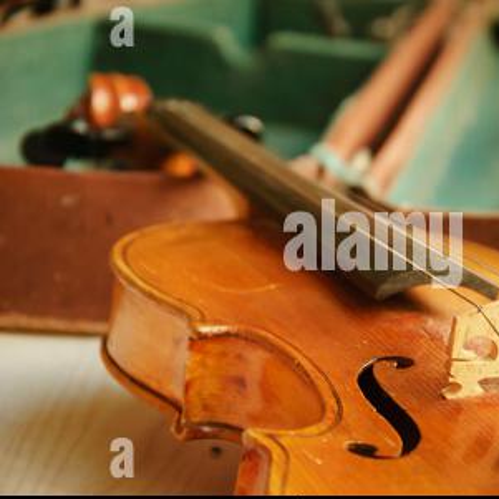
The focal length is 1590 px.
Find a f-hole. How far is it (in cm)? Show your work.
Pixel: (387, 410)
Edges: (382, 357), (390, 458)
Span in pixels = √((390 - 382)² + (458 - 357)²) = 101 px
Actual span ≈ 2.8 cm
Depth = focal length × actual span / span in pixels = 1590 × 2.8 / 101 = 44.1 cm
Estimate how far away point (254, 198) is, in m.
0.562
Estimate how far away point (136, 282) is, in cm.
50.3
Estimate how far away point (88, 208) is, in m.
0.618
